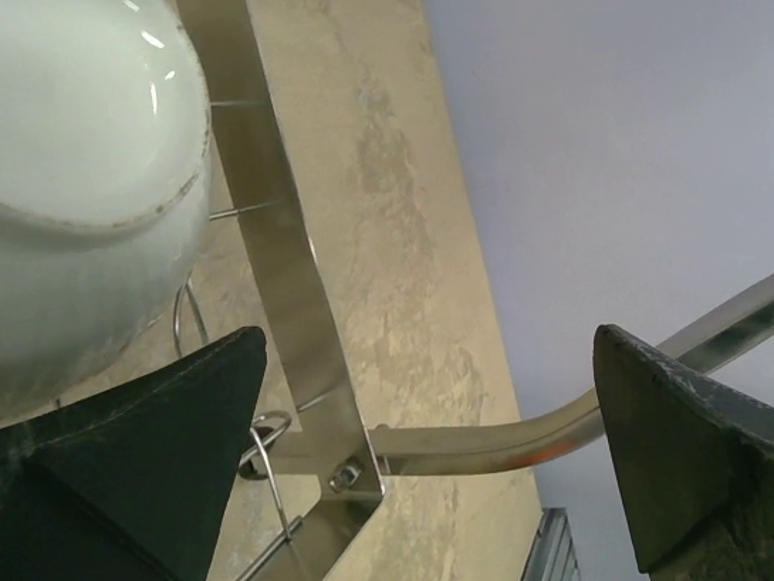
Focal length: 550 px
The dish rack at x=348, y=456 on the left side of the tool? Answer in JSON. Answer: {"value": true}
How far is the white bowl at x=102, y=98 from my fingertips? Use mm. Answer in JSON. Answer: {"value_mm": 91}
